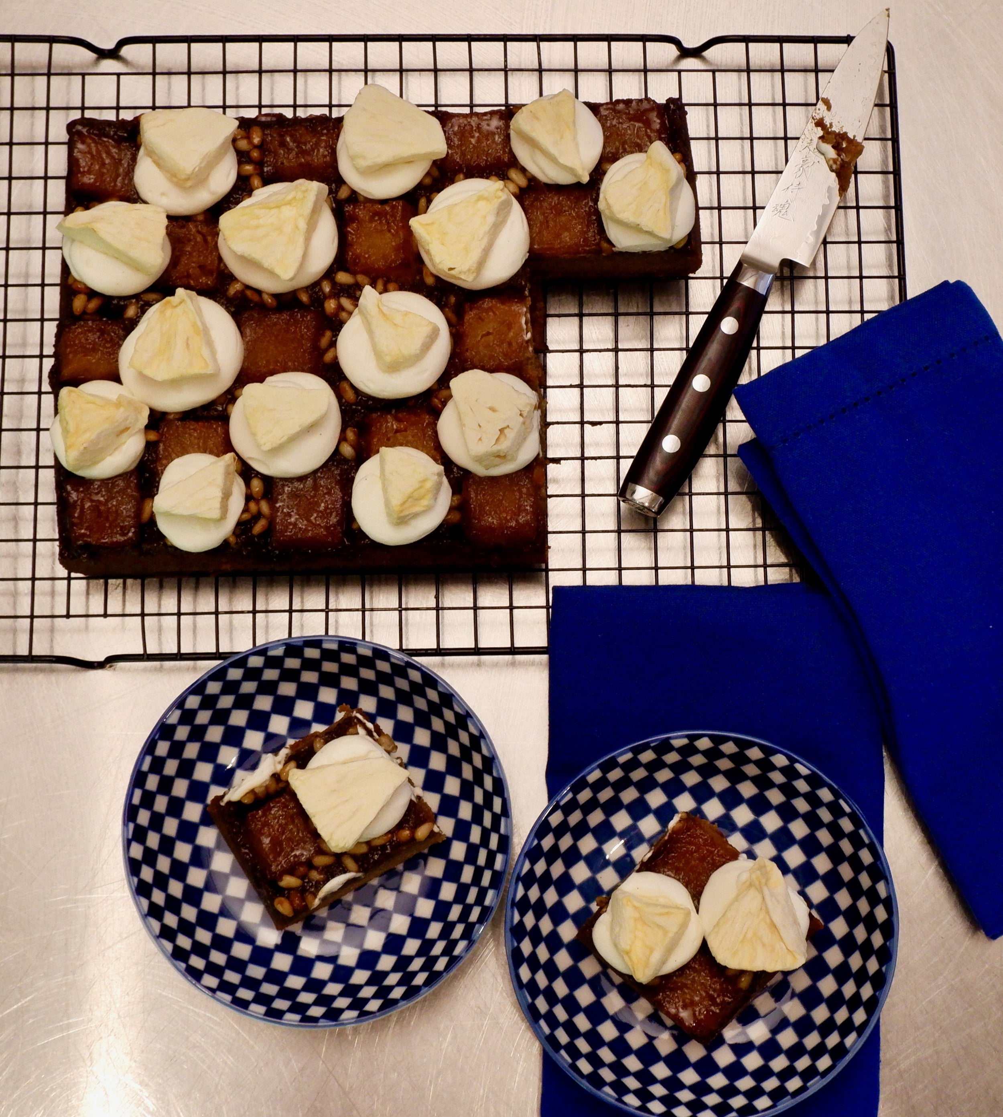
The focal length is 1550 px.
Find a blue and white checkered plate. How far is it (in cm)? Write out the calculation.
Position in the image: (364, 922)
Opposite edges: (291, 640), (338, 1022)
Size in pixels = sqrt((338 - 291)**2 + (1022 - 640)**2) = 385 px
Physical size ~ 15.6 cm
Distance from the camera = focal length * physical size / size in pixels = 1550 * 15.6 / 385 = 62.8 cm
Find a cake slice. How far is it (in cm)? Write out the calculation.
Position in the image: (699, 976)
Opposite edges: (677, 815), (706, 1043)
Size in pixels = sqrt((706 - 677)**2 + (1043 - 815)**2) = 230 px
Physical size ~ 8.9 cm
Distance from the camera = focal length * physical size / size in pixels = 1550 * 8.9 / 230 = 60.0 cm
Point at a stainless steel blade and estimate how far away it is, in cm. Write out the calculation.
Position in the image: (811, 167)
Opposite edges: (768, 269), (887, 10)
Size in pixels = sqrt((887 - 768)**2 + (269 - 10)**2) = 285 px
Physical size ~ 11.7 cm
Distance from the camera = focal length * physical size / size in pixels = 1550 * 11.7 / 285 = 63.6 cm
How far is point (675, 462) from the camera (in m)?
0.622
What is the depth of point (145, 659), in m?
0.639
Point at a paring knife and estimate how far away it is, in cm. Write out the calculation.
Position in the image: (756, 276)
Opposite edges: (640, 508), (886, 8)
Size in pixels = sqrt((886 - 640)**2 + (508 - 8)**2) = 557 px
Physical size ~ 22.7 cm
Distance from the camera = focal length * physical size / size in pixels = 1550 * 22.7 / 557 = 63.2 cm
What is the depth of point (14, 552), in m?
0.646
